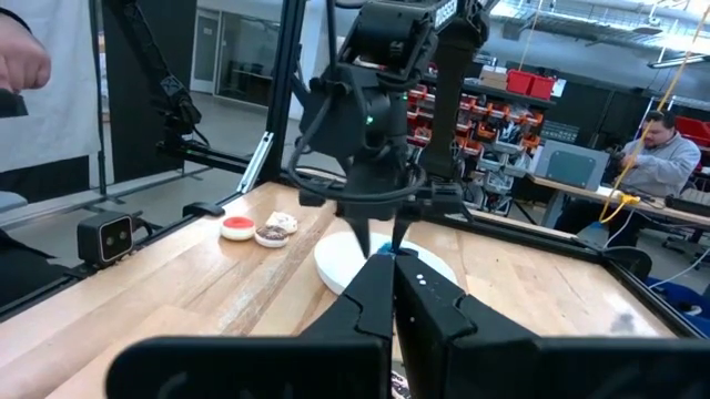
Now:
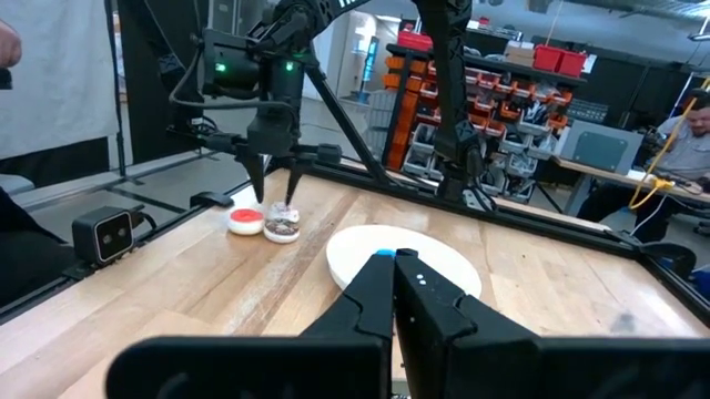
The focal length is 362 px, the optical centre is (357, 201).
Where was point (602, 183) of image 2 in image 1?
[575, 199]
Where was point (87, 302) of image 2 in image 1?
[91, 297]
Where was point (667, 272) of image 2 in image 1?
[626, 273]
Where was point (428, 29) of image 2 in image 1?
moved
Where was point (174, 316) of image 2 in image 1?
[174, 310]
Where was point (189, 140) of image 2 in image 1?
[178, 156]
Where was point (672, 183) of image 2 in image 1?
[638, 198]
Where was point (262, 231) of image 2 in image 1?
[253, 236]
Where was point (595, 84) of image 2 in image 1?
[564, 107]
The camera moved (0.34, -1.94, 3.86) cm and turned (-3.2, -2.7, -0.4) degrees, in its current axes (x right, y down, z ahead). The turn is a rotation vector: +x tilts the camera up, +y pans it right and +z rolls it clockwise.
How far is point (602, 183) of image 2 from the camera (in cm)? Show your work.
Same point in image 1: (575, 199)
Lens distortion: small
Corrected for the turn = (575, 199) rotated by (3.2, 2.7, 0.4) degrees = (599, 180)
Shift in x = 599 - 602 = -3 px, too small to triangulate
Depth by eye: about 227.3 cm
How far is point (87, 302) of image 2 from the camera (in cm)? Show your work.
Same point in image 1: (91, 297)
Lens distortion: small
Corrected for the turn = (91, 297) rotated by (3.2, 2.7, 0.4) degrees = (119, 271)
Shift in x = 119 - 87 = 32 px
Pixels from centre = 119 - 357 = -238 px
Depth = (focal length * move right - pixels from centre * move ahead) / shift = (362 * 0.34 - (-238) * 3.86) / 32 = (123.08 - (-918.68)) / 32 = 1041.76 / 32 = 32.6 cm
